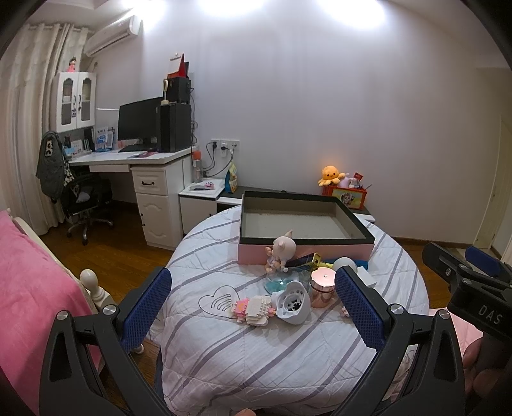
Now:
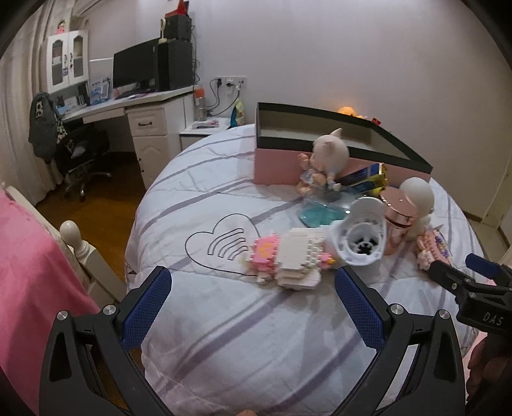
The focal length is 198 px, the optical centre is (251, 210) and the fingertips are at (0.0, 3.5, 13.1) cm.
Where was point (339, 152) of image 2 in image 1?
[288, 249]
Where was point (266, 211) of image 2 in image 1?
[244, 283]
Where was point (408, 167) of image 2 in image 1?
[350, 243]
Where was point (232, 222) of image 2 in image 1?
[224, 290]
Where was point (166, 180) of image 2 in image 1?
[181, 259]
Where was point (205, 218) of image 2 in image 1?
[209, 287]
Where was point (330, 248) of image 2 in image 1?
[274, 306]
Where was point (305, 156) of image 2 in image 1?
[269, 249]
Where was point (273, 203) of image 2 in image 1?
[249, 278]
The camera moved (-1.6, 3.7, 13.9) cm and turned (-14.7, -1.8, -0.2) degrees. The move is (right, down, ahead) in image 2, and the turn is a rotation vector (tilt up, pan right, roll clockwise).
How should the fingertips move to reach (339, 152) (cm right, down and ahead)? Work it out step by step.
Match in image 1: (288, 249)
Lens distortion: too large to triangulate
Depth ≈ 16.8 cm
Right of the camera ≈ 8.4 cm
Down from the camera ≈ -5.5 cm
From the fingertips = (right, down, depth) − fingertips = (8.4, -5.5, 16.8) − (0.0, 3.5, 13.1) = (8.4, -9.0, 3.7) cm
Would the fingertips close on that exact spot? no
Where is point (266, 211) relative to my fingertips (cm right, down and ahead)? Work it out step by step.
Match in image 1: (244, 283)
Lens distortion: too large to triangulate
Depth ≈ 18.9 cm
Right of the camera = (x − centre x) × depth / focal length = (266 − 251) × 18.9 / 198 = 1.4 cm
Down from the camera = (y − centre y) × depth / focal length = (211 − 210) × 18.9 / 198 = 0.1 cm
From the fingertips = (right, down, depth) − fingertips = (1.4, 0.1, 18.9) − (0.0, 3.5, 13.1) = (1.4, -3.4, 5.8) cm
Would the fingertips close on that exact spot? no
